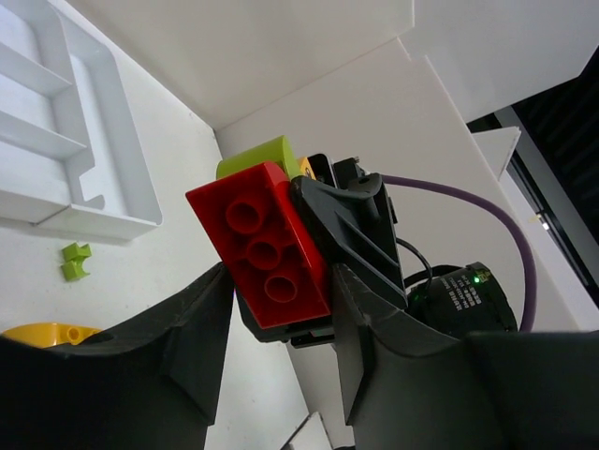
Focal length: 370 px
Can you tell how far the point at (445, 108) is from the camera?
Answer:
32.2 inches
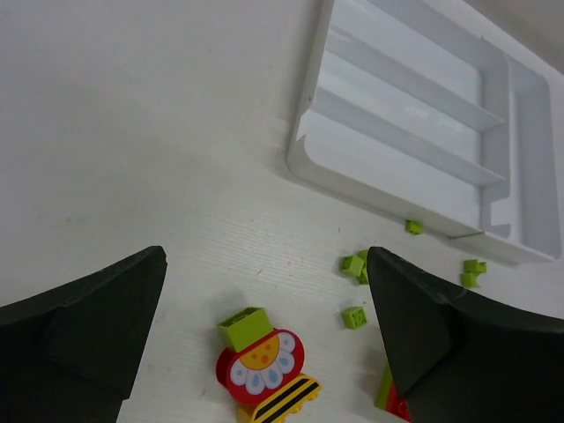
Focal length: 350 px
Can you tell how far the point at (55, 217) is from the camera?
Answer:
9.5 inches
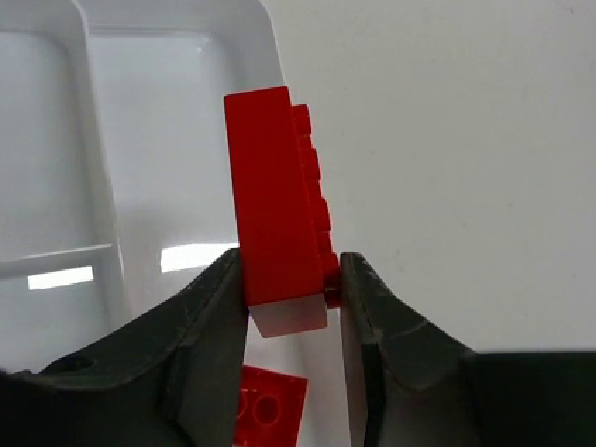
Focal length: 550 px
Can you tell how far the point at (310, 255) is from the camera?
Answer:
5.4 inches
